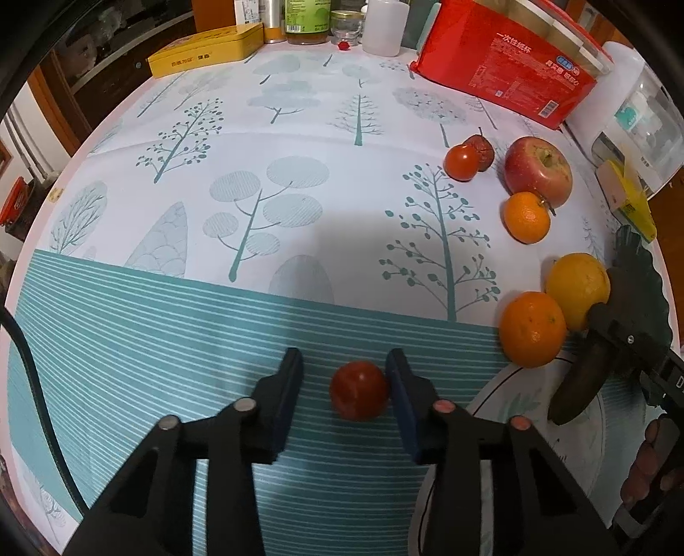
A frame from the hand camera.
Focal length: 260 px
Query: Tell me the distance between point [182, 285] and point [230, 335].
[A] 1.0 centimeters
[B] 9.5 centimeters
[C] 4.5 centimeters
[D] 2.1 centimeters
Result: [C]
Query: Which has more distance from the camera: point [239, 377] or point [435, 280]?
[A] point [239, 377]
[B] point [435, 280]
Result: [B]
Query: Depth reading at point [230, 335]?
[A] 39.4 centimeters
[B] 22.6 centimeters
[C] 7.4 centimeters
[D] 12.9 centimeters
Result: [D]
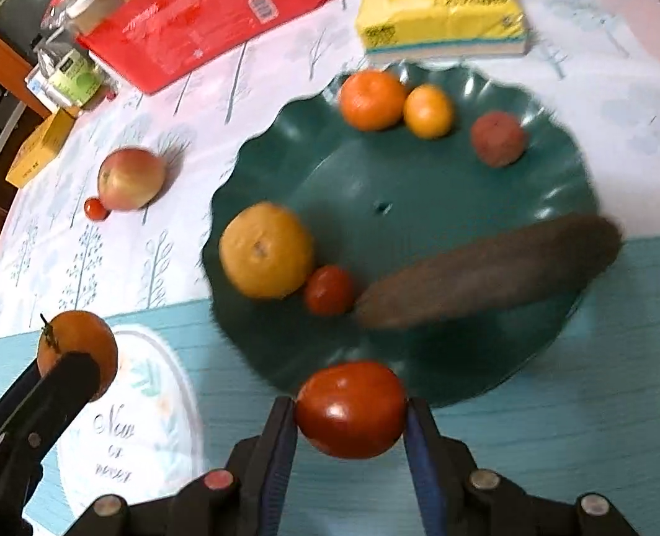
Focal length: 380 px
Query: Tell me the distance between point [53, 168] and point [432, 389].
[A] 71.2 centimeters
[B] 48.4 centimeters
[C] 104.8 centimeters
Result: [A]
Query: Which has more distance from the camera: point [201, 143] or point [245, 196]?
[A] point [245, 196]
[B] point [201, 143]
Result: [B]
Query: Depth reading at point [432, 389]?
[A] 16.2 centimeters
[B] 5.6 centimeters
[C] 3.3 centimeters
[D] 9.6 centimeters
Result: [A]
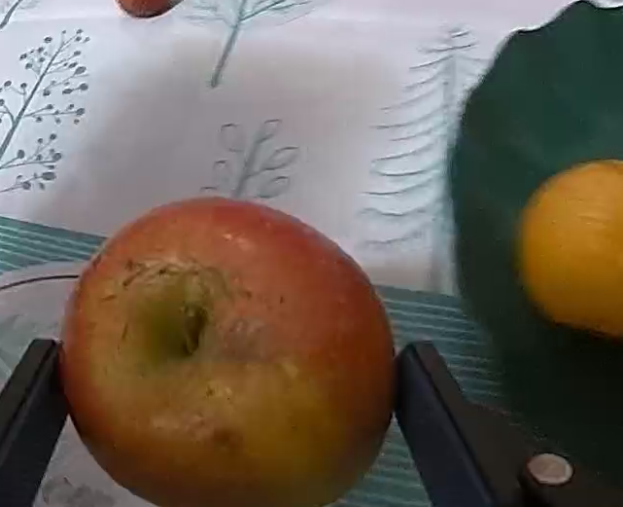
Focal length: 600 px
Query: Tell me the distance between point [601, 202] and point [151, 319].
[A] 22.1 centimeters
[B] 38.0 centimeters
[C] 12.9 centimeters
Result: [C]
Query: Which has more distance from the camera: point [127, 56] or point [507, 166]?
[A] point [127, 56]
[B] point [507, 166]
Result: [A]
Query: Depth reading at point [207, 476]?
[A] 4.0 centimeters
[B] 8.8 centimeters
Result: [B]
